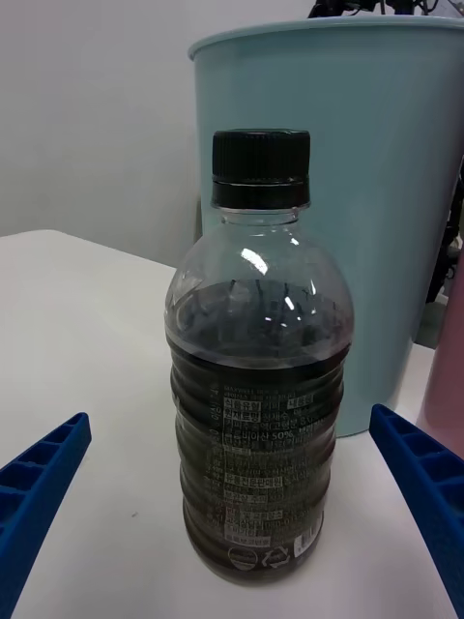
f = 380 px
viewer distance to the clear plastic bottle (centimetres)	11.2
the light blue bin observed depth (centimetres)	15.5
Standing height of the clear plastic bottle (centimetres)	18.0
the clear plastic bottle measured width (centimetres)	5.8
